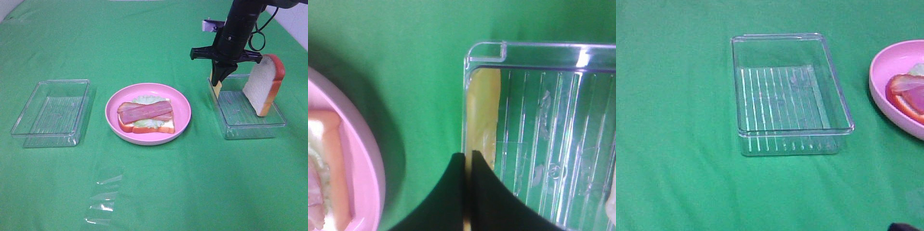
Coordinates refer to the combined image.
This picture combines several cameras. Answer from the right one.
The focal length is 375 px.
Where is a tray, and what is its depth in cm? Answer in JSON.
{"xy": [793, 132], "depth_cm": 43.0}
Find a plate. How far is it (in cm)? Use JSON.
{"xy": [918, 132], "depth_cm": 46.6}
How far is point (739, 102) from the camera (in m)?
0.520
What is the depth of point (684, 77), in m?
0.554
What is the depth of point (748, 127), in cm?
49.2
